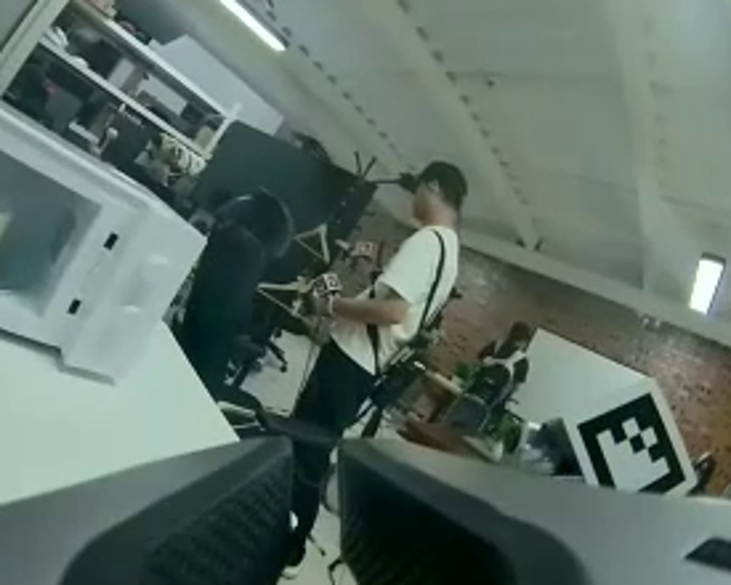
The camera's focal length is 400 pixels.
(1) Measured from the camera, is pixel (517, 49) farther than pixel (168, 150)? Answer yes or no.
Solution: yes
(2) How far from the camera would you say pixel (200, 3) is? Tell me briefly.
Solution: The depth is 3.14 m.
(3) How far is pixel (554, 373) to pixel (200, 3)? Tell me briefly.
Solution: Close to 5.41 m.
